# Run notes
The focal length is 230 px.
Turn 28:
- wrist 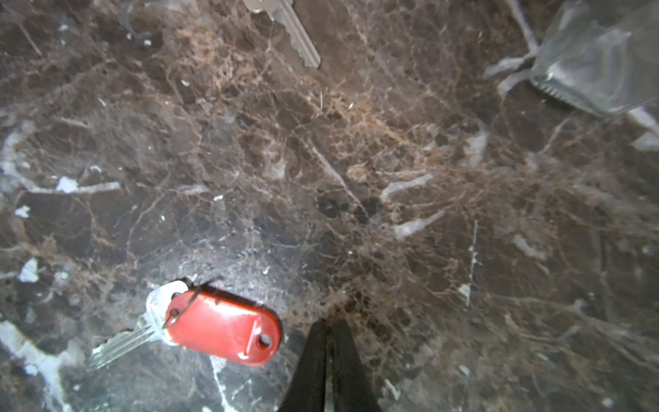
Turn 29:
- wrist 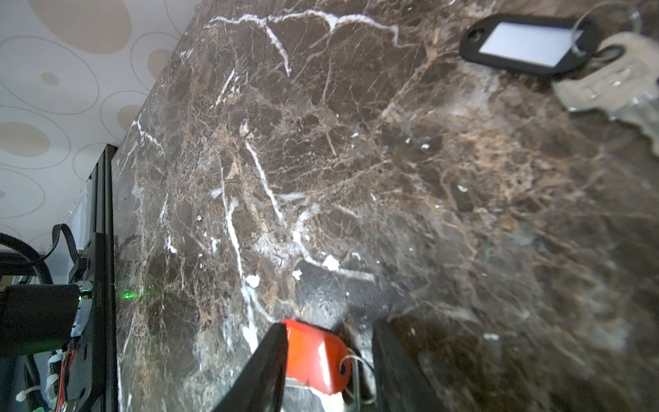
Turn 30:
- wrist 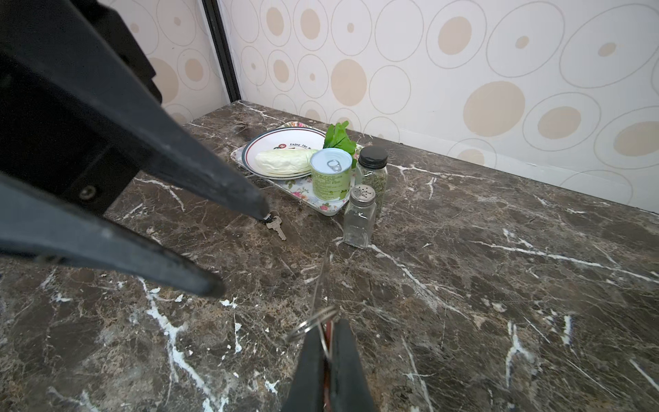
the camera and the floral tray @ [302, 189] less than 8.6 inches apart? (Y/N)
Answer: N.
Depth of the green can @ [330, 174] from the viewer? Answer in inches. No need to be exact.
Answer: 15
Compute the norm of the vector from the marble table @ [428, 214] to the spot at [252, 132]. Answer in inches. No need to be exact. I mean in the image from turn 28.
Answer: 3
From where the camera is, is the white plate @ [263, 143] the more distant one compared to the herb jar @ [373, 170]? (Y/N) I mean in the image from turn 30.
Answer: Y.
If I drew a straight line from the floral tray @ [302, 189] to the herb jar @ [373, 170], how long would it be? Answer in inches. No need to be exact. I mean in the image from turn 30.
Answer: 6
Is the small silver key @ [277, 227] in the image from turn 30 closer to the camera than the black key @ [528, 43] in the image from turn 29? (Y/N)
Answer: N.
